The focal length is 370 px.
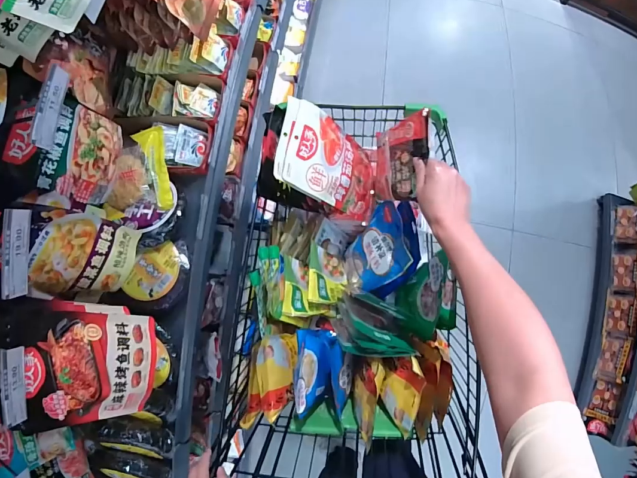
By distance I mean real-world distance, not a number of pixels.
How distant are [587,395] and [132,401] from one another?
5.446ft

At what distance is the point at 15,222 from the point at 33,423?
0.947 feet

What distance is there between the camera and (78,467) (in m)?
0.566

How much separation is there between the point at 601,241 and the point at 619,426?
0.789 m

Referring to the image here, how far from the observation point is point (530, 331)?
0.312m

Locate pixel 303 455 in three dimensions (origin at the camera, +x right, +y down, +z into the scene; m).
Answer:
(-0.046, 0.797, 1.185)

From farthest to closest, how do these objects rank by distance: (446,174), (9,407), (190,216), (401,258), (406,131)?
(190,216)
(401,258)
(406,131)
(446,174)
(9,407)

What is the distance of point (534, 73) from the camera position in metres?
1.507

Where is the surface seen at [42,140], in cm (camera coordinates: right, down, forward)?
(-31.6, -12.3, 32.7)

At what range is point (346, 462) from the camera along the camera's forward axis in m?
1.091

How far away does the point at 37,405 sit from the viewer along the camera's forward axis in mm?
363

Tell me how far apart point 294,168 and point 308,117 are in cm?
11.4

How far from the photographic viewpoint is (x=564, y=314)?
4.362 feet

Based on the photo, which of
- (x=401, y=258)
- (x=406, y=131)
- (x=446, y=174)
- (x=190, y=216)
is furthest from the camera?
(x=190, y=216)

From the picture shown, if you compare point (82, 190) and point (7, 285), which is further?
point (82, 190)

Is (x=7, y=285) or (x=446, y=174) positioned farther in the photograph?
(x=446, y=174)

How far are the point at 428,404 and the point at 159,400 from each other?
1.918ft

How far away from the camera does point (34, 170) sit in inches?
17.83

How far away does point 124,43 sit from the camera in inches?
25.63

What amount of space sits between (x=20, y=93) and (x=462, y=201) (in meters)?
0.701

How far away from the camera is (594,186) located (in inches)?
55.89

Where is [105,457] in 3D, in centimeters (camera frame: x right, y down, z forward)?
(-51.7, 52.8, 67.0)
